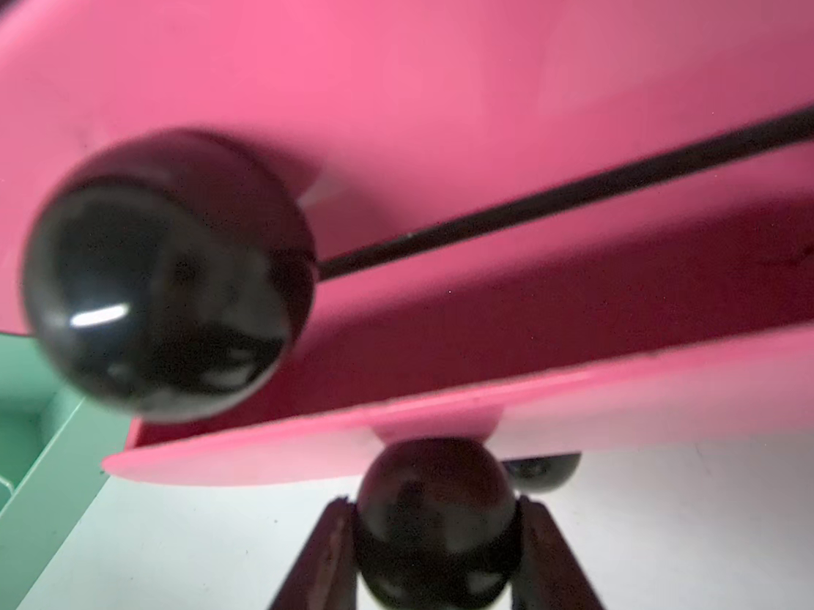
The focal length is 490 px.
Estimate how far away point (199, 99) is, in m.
0.050
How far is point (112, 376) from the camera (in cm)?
4.6
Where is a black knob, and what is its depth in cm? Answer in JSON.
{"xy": [438, 510], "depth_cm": 8.1}
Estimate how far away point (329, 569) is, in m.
0.076
